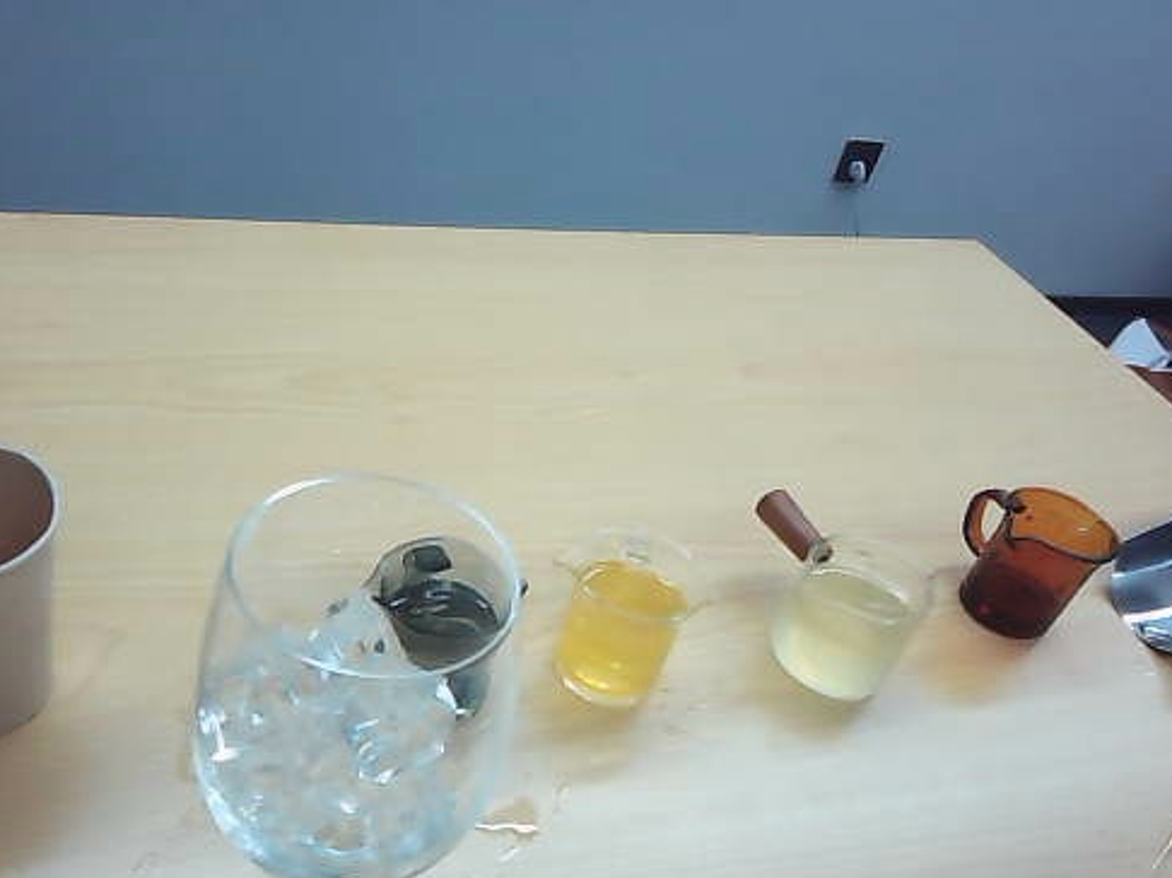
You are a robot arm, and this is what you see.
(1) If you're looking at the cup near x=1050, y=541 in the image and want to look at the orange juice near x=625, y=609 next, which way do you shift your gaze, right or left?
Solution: Left
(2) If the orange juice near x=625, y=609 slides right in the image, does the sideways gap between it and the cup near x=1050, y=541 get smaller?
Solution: Yes
